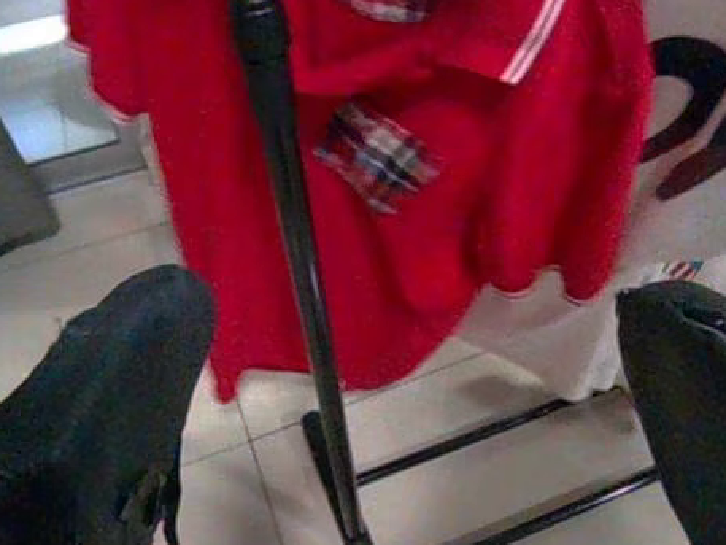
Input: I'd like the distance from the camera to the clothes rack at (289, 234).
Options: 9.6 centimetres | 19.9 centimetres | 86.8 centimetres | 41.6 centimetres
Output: 41.6 centimetres
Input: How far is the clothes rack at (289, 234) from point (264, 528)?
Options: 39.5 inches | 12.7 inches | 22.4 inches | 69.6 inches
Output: 22.4 inches
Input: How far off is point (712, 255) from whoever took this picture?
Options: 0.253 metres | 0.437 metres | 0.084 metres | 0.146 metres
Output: 0.437 metres
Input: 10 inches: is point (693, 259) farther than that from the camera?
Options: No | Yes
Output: Yes
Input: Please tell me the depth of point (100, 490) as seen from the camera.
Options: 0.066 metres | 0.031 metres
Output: 0.066 metres
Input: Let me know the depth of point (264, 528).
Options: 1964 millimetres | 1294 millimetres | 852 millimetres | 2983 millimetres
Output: 852 millimetres
